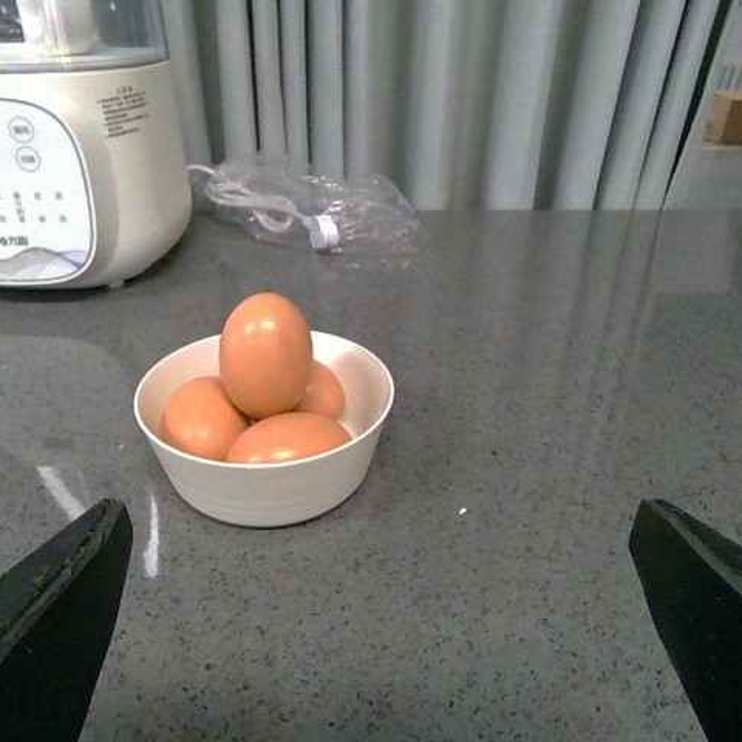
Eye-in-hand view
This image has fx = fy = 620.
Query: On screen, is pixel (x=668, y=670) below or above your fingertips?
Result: Below
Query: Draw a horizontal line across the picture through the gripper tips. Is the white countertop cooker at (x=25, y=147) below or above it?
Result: Above
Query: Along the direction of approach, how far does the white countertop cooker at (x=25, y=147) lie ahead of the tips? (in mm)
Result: 361 millimetres
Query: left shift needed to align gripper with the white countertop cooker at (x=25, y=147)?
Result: Yes
